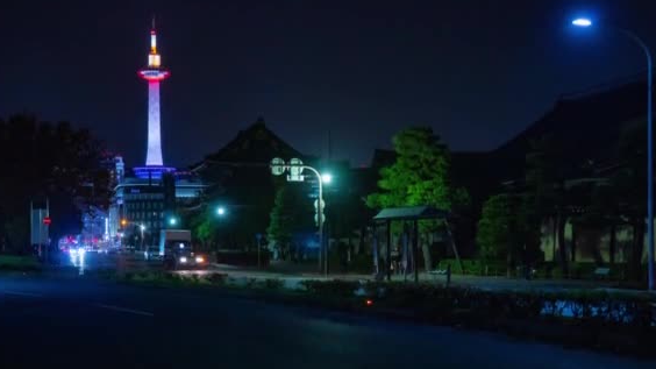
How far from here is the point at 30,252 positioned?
65356mm

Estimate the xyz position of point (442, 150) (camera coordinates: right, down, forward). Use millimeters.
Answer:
(5647, -1662, 43057)

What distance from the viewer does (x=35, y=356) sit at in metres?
14.0

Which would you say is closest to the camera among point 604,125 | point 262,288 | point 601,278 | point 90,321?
point 90,321

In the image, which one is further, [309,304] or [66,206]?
[66,206]

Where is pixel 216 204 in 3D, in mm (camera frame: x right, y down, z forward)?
(-9519, 1695, 74667)

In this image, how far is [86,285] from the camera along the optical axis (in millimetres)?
35305

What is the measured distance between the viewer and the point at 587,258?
4249cm

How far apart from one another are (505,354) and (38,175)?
51657 millimetres

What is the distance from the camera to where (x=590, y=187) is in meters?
39.2

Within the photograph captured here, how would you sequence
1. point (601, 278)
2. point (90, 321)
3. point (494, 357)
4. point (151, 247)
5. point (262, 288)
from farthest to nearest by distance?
1. point (151, 247)
2. point (601, 278)
3. point (262, 288)
4. point (90, 321)
5. point (494, 357)

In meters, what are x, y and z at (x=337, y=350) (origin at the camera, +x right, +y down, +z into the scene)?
(0.16, 2.74, 14.35)

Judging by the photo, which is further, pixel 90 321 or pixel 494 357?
pixel 90 321

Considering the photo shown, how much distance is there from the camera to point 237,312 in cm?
2206

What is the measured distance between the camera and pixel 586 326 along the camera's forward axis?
15.9 metres

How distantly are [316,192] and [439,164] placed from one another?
11.9 m

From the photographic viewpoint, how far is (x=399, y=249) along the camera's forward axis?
48.6m

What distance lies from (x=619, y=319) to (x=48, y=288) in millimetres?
24132

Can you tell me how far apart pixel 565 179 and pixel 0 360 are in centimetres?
3085

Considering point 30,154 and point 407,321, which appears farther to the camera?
point 30,154

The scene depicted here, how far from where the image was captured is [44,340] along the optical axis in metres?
16.2

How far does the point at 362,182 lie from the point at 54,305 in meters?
39.9

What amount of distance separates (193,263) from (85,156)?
13718 mm
